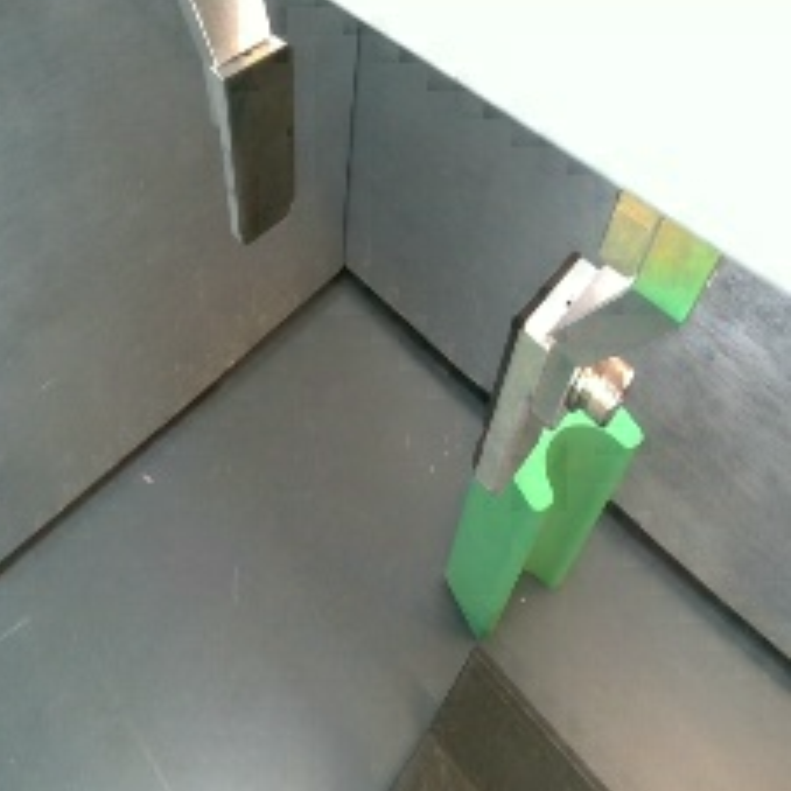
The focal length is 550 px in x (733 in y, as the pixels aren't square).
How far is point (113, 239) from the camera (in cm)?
32.2
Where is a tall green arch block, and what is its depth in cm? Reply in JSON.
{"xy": [498, 544], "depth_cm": 23.9}
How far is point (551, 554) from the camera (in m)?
0.28
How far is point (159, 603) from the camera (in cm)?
29.7
